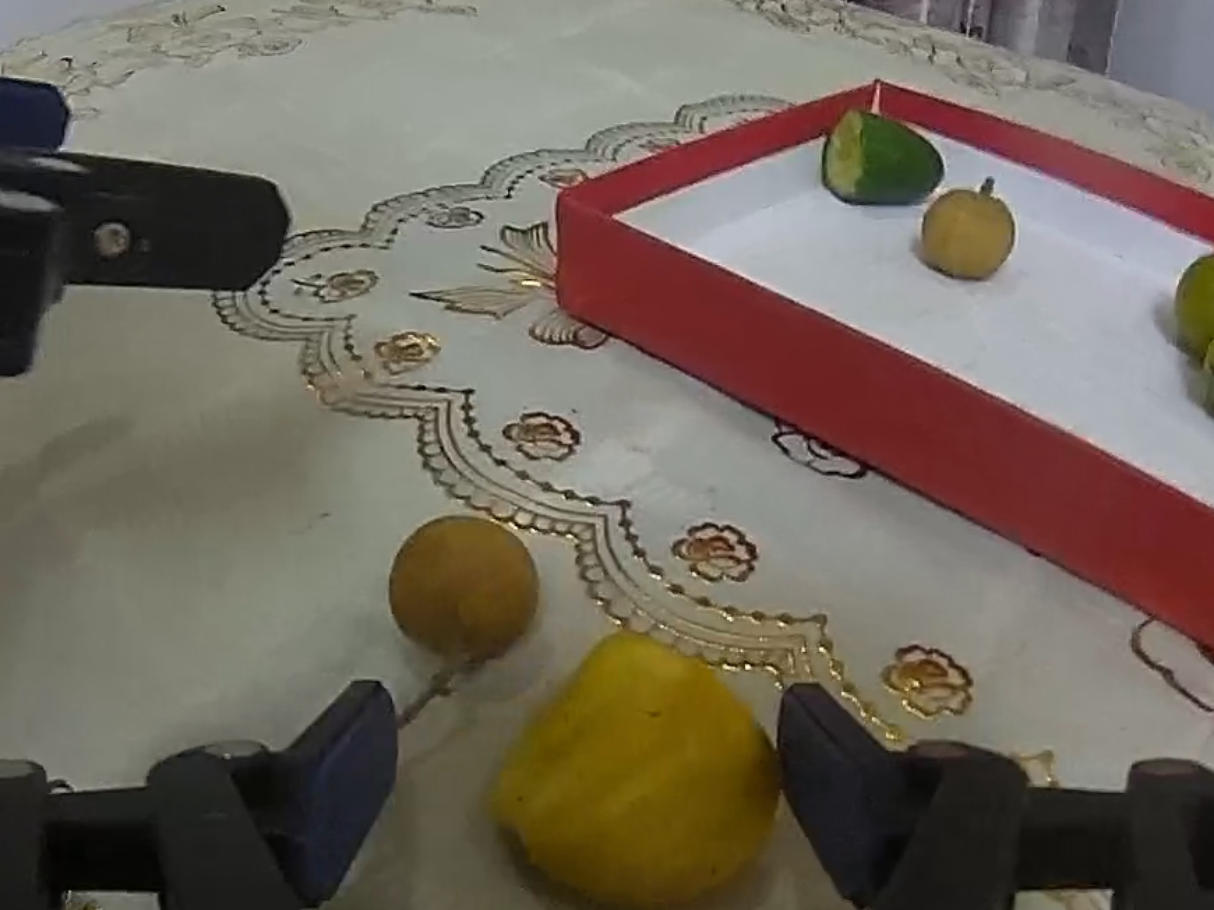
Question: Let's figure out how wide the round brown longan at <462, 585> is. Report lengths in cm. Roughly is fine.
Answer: 3 cm.

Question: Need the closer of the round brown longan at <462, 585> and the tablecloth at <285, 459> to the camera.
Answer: The round brown longan.

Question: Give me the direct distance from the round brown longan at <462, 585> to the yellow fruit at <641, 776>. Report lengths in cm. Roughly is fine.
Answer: 7 cm.

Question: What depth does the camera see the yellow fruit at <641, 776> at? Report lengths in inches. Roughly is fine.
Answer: 5 in.

